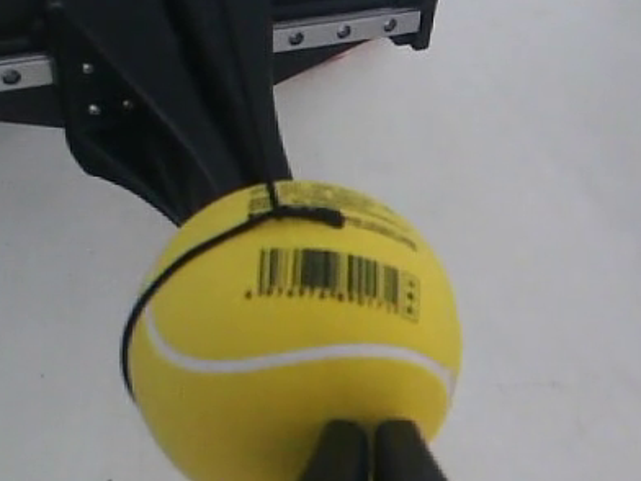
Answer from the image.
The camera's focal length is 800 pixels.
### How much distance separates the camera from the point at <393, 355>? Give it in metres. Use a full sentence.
The distance from the camera to the point at <393, 355> is 0.114 m.

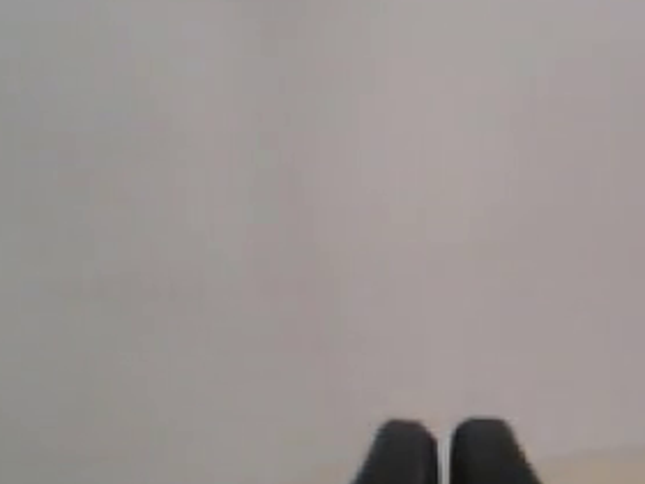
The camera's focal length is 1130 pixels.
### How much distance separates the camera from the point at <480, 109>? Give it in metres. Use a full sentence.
The distance from the camera to the point at <480, 109> is 0.649 m.

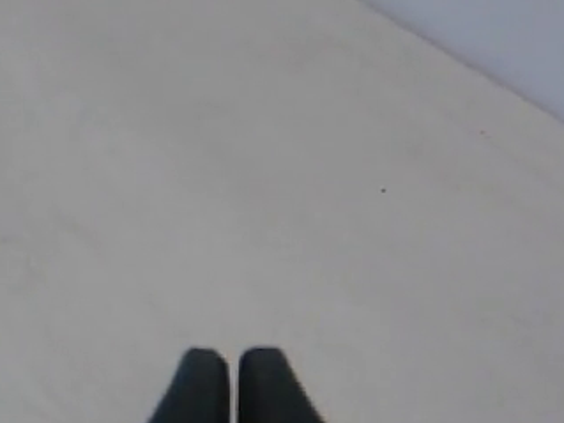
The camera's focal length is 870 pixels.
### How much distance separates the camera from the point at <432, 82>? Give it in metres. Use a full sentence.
The distance from the camera to the point at <432, 82> is 0.544 m.

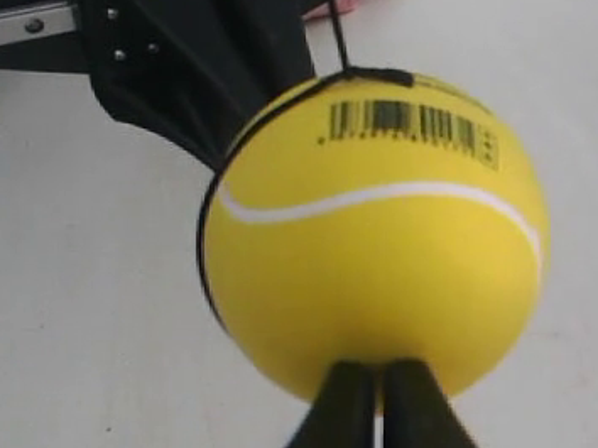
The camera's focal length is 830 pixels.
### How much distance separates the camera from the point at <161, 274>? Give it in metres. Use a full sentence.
The distance from the camera to the point at <161, 274> is 0.421 m.

